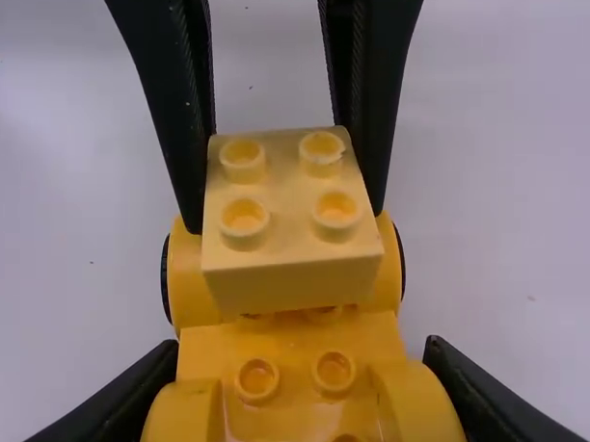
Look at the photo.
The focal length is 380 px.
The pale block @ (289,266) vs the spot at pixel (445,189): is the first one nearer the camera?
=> Yes
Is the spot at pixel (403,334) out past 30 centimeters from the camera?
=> No
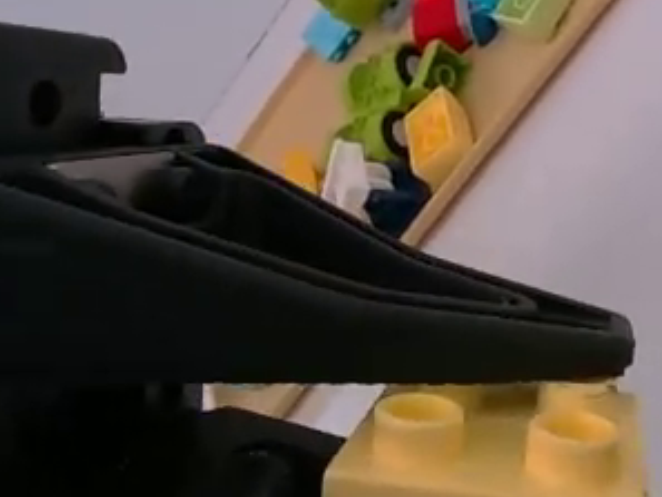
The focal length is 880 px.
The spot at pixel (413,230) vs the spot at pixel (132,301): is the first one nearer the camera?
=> No
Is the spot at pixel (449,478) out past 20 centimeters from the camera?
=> No
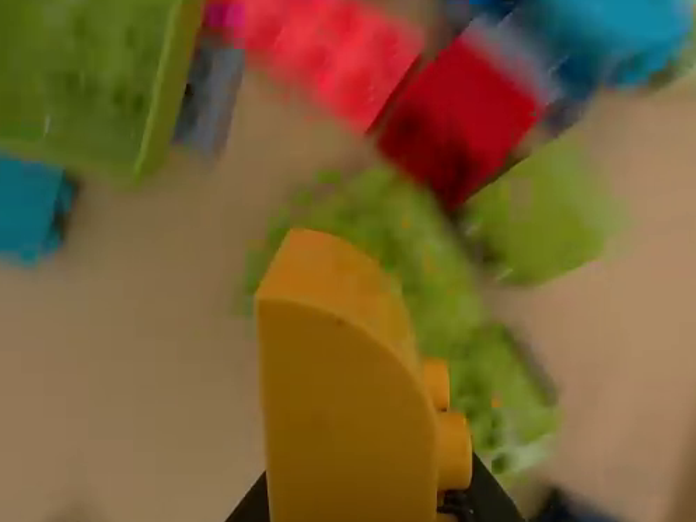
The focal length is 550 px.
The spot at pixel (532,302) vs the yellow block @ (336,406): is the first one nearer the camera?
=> No
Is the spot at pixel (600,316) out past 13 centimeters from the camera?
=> Yes
